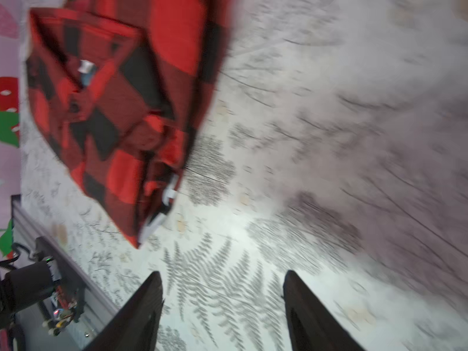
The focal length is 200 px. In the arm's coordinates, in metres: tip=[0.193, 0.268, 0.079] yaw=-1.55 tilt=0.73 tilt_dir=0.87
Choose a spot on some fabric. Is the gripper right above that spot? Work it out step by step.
Fabric: pixel (118, 127)
Going straight down, the gripper lands at: (270, 241)
Error right in the image ≈ -0.114 m
Error up in the image ≈ 0.085 m
Image right, in the arm's axes = (cos(yaw), sin(yaw)) = (cos(-1.55), sin(-1.55)) = (0.021, -1.000)
Image up, in the arm's axes = (-sin(yaw), cos(yaw)) = (1.000, 0.021)
Move = error right × image right + error up × image up = -0.114 × (0.021, -1.000) + 0.085 × (1.000, 0.021) = (0.083, 0.116) m
New position = tip + move = (0.193, 0.268) + (0.083, 0.116) = (0.276, 0.384) m
Length of the move = √(0.083² + 0.116²) = 0.143 m
Lined up (within 0.02 m)? 0.143 ≥ 0.02, so no
